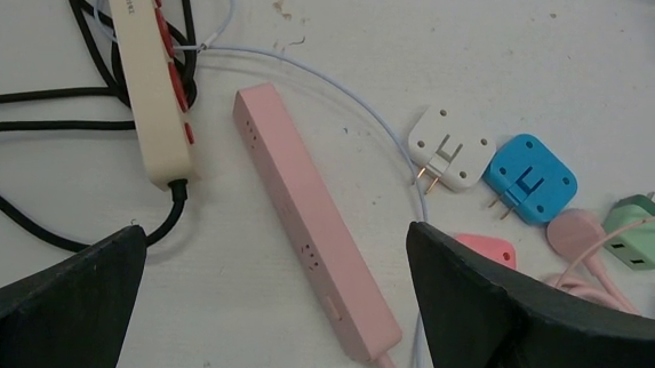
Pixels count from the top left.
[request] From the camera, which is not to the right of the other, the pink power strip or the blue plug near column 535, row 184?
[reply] the pink power strip
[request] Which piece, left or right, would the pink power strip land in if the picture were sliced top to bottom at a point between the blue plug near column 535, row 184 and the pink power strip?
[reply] left
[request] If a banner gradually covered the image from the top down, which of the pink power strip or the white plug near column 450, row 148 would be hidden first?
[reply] the white plug
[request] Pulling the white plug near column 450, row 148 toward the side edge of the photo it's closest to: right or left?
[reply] right
